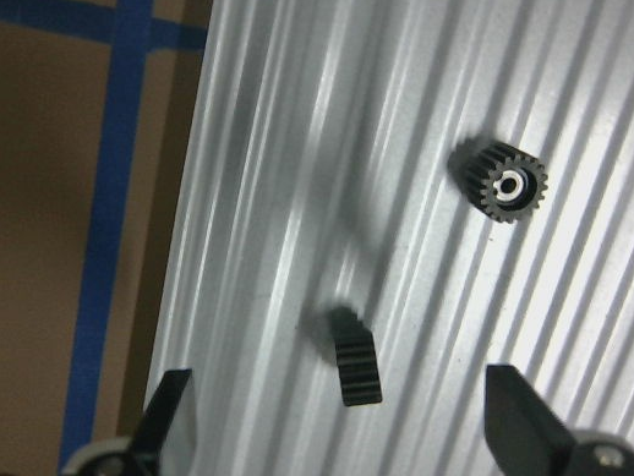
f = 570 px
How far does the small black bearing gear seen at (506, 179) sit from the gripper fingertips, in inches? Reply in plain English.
Straight-line range from the fingertips to the small black bearing gear seen at (506, 179): 3.0 inches.
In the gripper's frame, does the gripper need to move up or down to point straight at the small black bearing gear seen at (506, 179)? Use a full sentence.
In the gripper's own frame, the vertical direction toward the small black bearing gear seen at (506, 179) is up.
